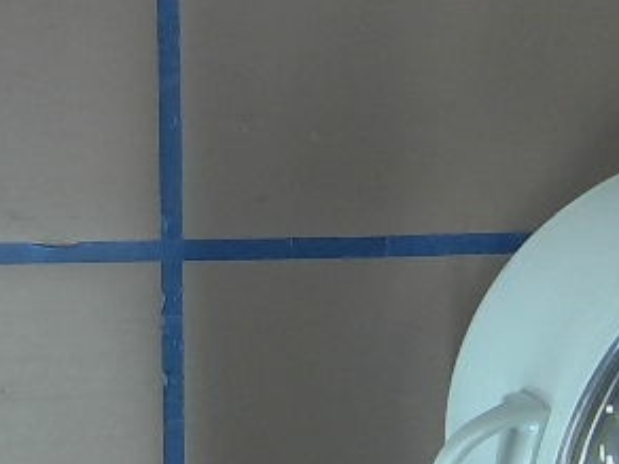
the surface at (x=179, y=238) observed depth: 436 millimetres
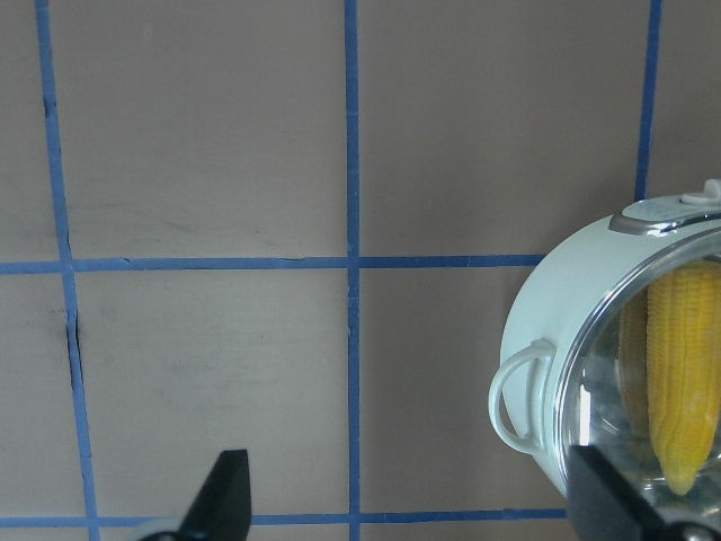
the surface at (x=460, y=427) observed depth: 464 millimetres
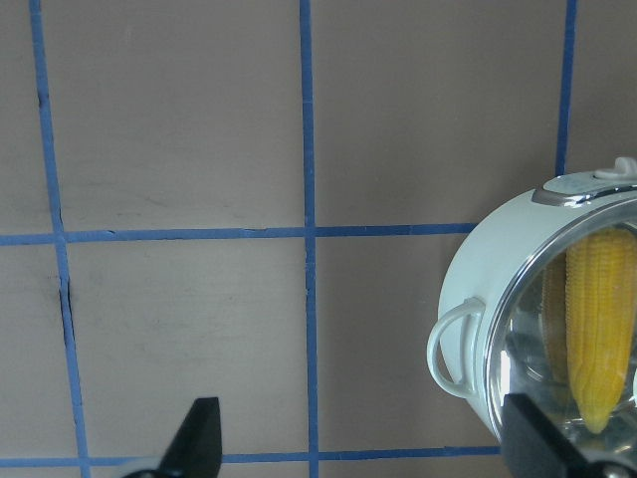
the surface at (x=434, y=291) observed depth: 455 millimetres
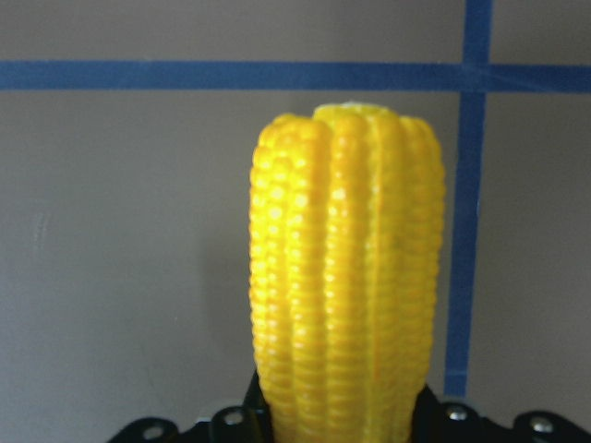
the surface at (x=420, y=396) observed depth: 117 millimetres
